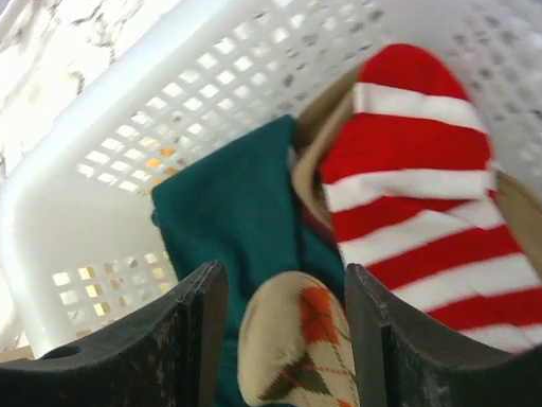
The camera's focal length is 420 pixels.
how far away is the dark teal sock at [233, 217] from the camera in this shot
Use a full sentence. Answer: Seen from the camera, the dark teal sock at [233, 217] lies at a depth of 0.22m.
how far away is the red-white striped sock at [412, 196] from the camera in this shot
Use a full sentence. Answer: Seen from the camera, the red-white striped sock at [412, 196] lies at a depth of 0.18m.
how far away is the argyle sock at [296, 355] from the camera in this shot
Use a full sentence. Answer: Seen from the camera, the argyle sock at [296, 355] lies at a depth of 0.21m.
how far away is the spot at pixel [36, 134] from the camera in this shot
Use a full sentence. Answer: Seen from the camera, the spot at pixel [36, 134] lies at a depth of 0.35m.
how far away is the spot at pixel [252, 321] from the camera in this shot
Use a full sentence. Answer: Seen from the camera, the spot at pixel [252, 321] lies at a depth of 0.22m.
